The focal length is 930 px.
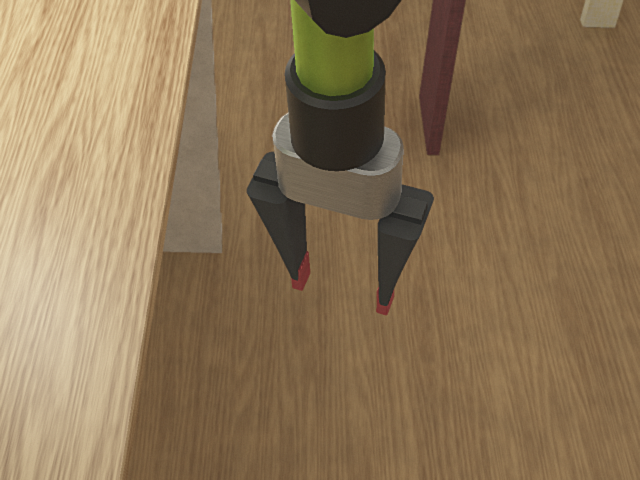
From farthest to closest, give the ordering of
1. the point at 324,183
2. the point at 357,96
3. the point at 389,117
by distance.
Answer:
the point at 389,117 → the point at 324,183 → the point at 357,96

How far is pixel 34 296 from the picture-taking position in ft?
3.37

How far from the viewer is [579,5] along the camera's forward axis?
2.77m

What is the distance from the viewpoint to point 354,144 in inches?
19.36

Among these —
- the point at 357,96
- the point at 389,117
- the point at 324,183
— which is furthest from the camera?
the point at 389,117

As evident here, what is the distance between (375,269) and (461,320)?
21.6 cm

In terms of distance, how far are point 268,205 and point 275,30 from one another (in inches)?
83.49

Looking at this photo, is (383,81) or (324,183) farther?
(324,183)

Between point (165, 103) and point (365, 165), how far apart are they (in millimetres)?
819

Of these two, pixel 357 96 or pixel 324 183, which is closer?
pixel 357 96

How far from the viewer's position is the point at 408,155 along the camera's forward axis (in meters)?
2.25

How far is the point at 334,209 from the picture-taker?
547 mm

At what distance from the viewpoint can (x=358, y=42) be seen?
17.54 inches

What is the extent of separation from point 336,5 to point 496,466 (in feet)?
4.51

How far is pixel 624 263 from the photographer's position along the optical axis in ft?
6.63

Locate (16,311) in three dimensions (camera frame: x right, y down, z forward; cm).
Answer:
(-33.0, 7.8, 101.1)

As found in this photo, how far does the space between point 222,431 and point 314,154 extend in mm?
1253

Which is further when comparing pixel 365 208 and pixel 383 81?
pixel 365 208

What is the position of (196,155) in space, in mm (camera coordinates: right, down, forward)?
(-239, -163, 1799)

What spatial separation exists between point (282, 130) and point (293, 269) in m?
0.13

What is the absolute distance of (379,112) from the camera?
0.49 metres

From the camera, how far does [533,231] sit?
207.9 centimetres

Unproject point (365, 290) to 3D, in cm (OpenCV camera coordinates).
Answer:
(9.5, 10.5, 193.3)
